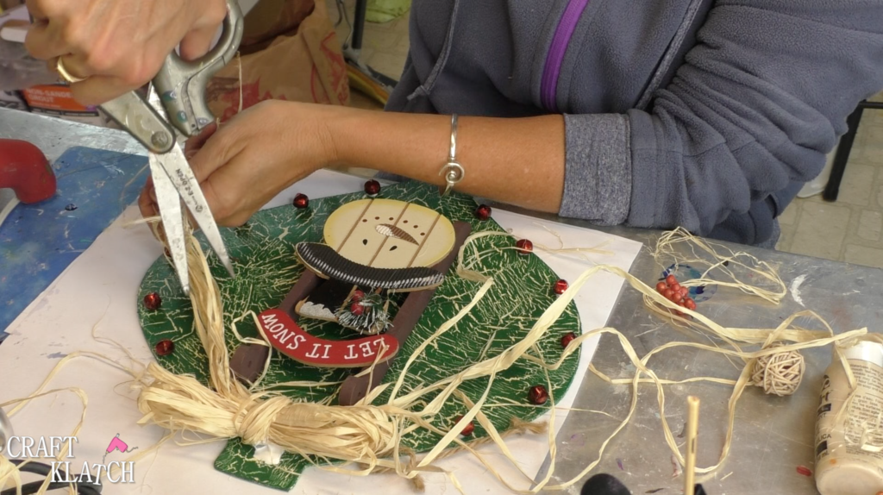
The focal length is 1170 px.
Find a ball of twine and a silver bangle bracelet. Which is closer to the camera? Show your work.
Ball of twine: at (778, 372), depth ~ 76.9 cm
Silver bangle bracelet: at (452, 162), depth ~ 91.8 cm
Depths: 76.9 < 91.8
Closer to the camera: ball of twine
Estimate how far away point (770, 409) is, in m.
0.775
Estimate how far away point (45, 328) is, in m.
0.820
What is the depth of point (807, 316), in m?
0.834
